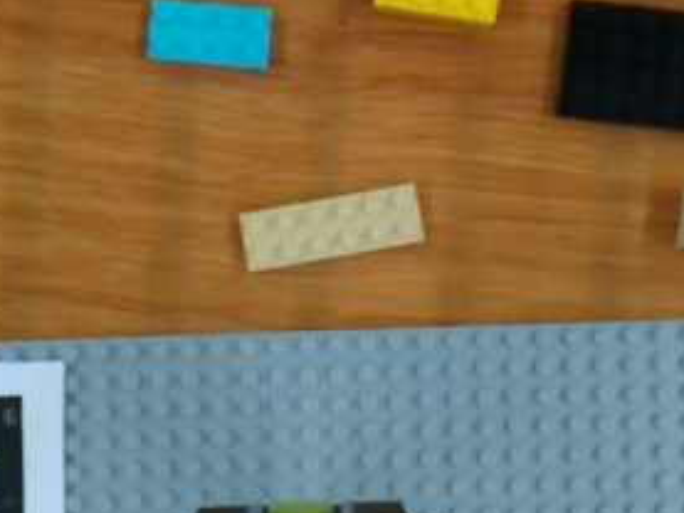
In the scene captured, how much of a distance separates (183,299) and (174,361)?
1.7cm

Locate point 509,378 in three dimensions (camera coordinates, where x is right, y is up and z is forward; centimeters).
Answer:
(4.6, -3.3, 30.7)

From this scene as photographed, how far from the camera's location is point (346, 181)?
305 mm

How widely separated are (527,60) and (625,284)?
0.067 m

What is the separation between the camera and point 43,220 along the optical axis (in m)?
0.301

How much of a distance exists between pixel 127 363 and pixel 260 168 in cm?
6.4

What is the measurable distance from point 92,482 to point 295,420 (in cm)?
5.7

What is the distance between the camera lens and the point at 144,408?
0.990 feet

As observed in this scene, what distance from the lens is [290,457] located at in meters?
0.304

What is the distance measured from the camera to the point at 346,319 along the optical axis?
30.6cm

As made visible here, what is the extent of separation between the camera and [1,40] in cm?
30.0

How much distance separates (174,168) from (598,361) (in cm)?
12.7

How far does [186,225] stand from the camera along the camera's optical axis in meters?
0.303

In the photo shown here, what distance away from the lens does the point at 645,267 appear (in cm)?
30.9

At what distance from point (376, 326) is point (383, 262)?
18 mm

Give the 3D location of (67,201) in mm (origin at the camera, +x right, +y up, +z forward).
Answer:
(-75, 15, 302)

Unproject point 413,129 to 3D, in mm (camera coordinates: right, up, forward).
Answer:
(20, 35, 306)

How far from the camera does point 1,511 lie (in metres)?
0.299
